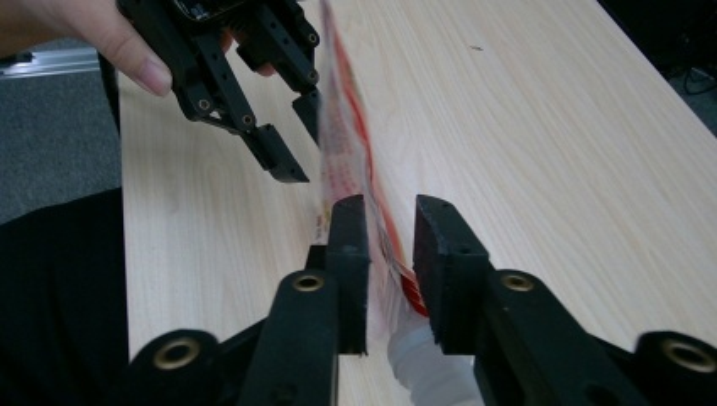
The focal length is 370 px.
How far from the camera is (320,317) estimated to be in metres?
0.06

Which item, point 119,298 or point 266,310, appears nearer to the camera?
point 266,310

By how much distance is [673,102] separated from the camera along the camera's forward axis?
0.42m

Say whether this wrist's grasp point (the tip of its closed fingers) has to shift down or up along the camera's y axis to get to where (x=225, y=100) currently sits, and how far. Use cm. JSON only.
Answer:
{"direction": "up", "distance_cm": 5.8}

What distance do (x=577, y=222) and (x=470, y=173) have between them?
0.11m

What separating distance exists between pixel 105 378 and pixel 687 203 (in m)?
0.56

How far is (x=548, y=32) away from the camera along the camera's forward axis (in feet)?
1.48

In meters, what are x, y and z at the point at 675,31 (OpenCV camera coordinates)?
(1.008, -0.543, 1.160)

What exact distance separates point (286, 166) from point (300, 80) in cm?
5.4

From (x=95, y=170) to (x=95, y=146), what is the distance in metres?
0.07

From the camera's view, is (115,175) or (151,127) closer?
(151,127)

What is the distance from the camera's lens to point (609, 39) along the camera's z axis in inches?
18.10

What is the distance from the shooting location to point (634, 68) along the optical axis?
17.37 inches

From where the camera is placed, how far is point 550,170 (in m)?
0.36

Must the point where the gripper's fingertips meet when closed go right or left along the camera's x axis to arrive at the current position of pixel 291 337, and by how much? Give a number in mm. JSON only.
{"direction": "left", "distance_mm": 19}

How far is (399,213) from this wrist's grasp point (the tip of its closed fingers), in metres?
0.21

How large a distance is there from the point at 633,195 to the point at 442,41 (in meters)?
0.26

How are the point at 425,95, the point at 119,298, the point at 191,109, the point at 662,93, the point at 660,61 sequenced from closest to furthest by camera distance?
the point at 191,109
the point at 119,298
the point at 425,95
the point at 662,93
the point at 660,61

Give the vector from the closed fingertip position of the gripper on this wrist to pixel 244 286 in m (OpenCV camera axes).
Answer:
(-0.094, 0.056, 0.161)

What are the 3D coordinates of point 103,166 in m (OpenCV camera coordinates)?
(-0.671, -0.095, 0.964)

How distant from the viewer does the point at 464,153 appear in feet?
1.16

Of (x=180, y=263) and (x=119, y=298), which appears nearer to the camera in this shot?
(x=180, y=263)

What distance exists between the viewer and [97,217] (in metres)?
0.35

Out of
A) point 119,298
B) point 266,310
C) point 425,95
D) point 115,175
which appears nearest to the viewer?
point 266,310

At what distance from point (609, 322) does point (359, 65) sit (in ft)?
1.08

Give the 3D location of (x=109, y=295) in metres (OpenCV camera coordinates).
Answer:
(-0.220, 0.082, 0.323)

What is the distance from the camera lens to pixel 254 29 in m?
0.20
